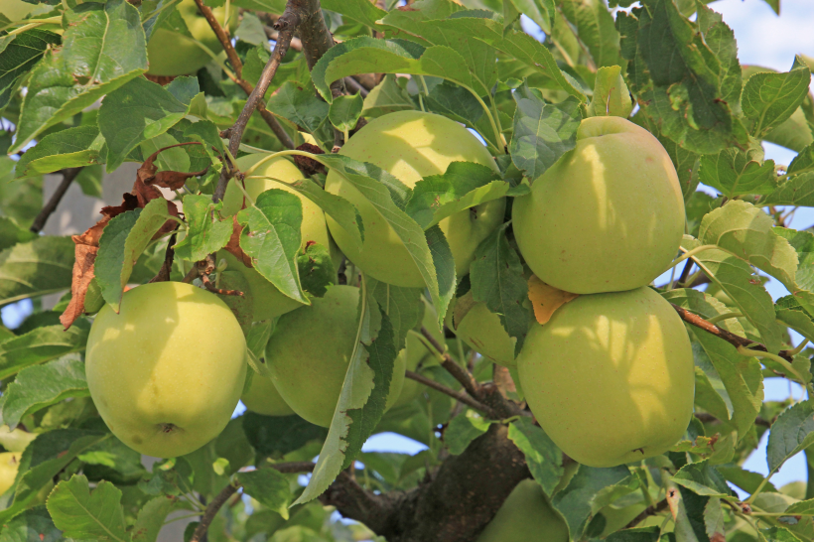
> Is the camera more than 20 cm away from the green apple at (610,376)? (Y/N)
Y
> how far away is the surface at (363,398) from the camera in this shot
45.0 cm
> Let me know the depth of the surface at (684,119).
39.8 cm
